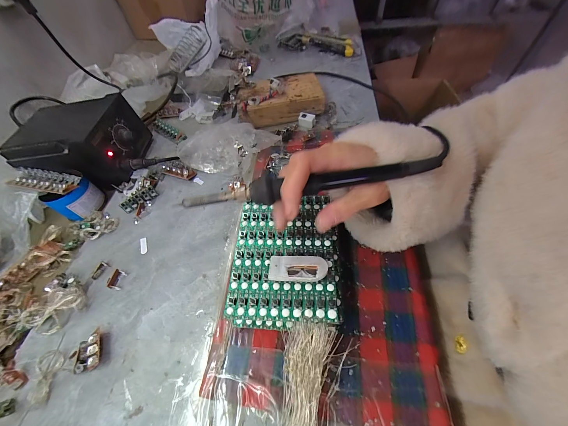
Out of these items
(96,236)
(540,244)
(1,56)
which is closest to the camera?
(540,244)

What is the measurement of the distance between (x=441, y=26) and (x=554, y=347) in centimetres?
187.4

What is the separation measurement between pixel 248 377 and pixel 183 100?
0.478 meters

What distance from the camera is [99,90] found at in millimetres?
514

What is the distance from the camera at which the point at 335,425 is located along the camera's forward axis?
0.194 metres

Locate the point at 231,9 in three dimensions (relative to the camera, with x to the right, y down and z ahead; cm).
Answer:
(-10.2, -40.1, 47.7)

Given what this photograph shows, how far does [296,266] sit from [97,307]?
22.5 centimetres

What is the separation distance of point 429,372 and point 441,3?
1.949 metres

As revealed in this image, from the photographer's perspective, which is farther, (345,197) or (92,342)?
(92,342)

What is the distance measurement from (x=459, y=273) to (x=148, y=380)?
1.220 ft

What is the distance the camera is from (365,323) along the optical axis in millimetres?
233

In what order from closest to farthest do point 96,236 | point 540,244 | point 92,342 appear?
point 540,244, point 92,342, point 96,236

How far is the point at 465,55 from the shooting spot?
155.9cm

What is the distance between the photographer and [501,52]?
61.58 inches

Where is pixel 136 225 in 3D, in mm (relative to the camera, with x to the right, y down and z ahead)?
(-194, 17, 319)

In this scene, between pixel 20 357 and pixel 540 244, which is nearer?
pixel 540 244

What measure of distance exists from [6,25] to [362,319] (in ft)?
2.249

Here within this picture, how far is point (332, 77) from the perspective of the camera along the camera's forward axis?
1.614ft

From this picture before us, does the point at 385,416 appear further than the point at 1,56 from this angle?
No

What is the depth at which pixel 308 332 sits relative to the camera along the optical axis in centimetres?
19.2

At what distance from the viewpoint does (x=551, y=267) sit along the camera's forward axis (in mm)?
141

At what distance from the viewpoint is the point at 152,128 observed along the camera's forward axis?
0.433 meters

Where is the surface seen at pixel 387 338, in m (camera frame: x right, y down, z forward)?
(0.095, 0.116, 0.224)
